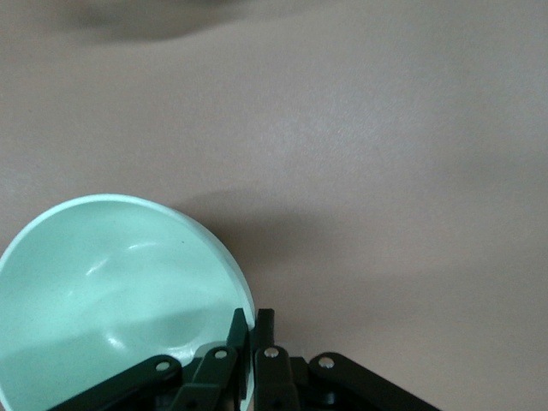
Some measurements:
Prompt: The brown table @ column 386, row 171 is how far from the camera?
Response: It's roughly 7.8 in from the lens.

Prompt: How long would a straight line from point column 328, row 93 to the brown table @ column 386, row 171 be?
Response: It's about 2.3 in.

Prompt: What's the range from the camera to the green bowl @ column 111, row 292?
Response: The camera is 7.5 in from the green bowl @ column 111, row 292.

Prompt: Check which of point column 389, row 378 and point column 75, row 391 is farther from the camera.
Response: Point column 389, row 378, it's more distant.

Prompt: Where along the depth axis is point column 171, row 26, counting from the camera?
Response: Around 7.5 in.

